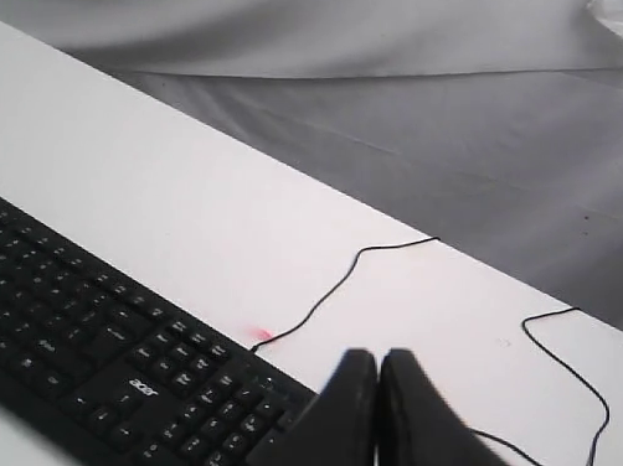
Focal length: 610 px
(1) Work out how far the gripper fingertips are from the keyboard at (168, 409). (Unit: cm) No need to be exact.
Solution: 35 centimetres.
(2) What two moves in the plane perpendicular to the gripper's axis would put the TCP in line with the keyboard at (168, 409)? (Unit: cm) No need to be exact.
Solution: Left 14 centimetres, down 18 centimetres.
